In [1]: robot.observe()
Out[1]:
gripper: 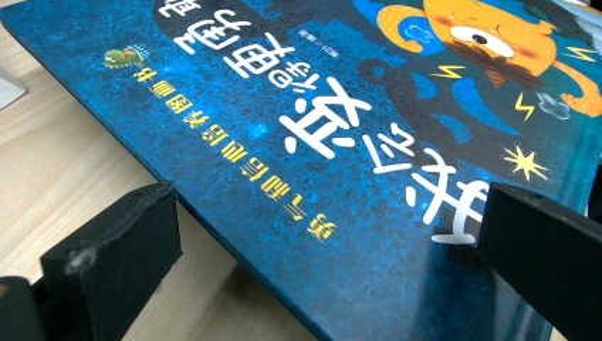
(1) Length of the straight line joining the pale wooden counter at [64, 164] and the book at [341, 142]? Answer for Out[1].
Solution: 12.0 cm
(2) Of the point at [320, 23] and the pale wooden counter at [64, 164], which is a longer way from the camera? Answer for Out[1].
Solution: the point at [320, 23]
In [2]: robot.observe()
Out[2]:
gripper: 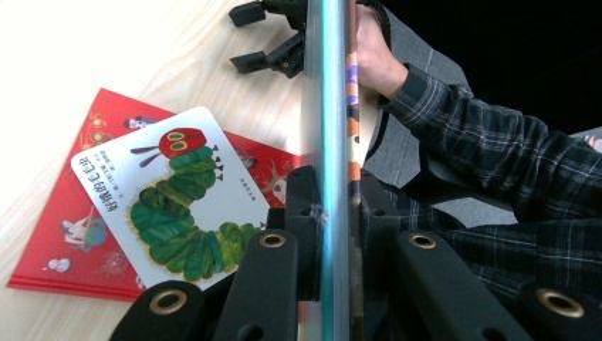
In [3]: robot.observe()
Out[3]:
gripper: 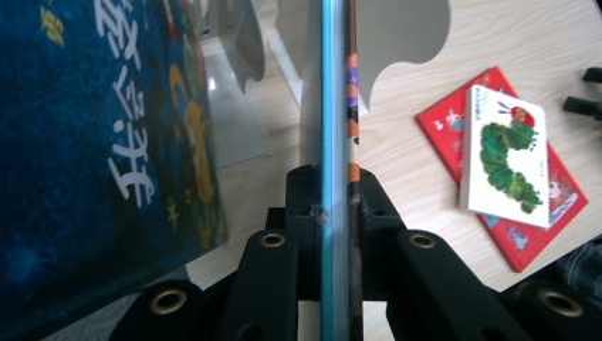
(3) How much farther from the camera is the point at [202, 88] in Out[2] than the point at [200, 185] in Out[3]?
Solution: 11.3 cm
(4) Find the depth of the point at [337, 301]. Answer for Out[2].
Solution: 7.4 cm
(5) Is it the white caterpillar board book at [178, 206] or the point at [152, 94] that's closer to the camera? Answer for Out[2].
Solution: the white caterpillar board book at [178, 206]
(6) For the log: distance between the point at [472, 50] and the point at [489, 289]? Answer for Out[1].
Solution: 13.0 cm
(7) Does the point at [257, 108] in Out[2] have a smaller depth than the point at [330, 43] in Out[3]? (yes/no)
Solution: no
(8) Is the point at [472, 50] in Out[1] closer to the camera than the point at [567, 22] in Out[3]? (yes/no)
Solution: yes
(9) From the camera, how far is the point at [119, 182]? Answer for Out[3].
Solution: 9.8 cm
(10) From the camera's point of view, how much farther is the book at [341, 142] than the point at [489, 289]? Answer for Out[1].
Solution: 2.2 cm
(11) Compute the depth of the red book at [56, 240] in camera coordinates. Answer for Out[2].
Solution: 24.0 cm
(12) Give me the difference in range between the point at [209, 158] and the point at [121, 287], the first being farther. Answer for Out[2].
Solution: 4.8 cm
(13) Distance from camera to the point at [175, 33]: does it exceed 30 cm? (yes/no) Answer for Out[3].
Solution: no
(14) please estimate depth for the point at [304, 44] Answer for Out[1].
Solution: 14.9 cm
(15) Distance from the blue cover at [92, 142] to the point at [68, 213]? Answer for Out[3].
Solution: 2.3 cm
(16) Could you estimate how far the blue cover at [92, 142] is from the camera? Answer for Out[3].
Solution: 8.5 cm
